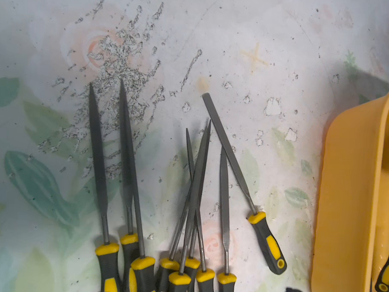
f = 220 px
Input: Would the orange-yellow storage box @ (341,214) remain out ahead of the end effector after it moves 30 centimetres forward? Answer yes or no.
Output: No.
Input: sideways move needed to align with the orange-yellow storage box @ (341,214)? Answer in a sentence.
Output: The lateral offset of the orange-yellow storage box @ (341,214) from the gripper fingertips is 13.7 centimetres right.
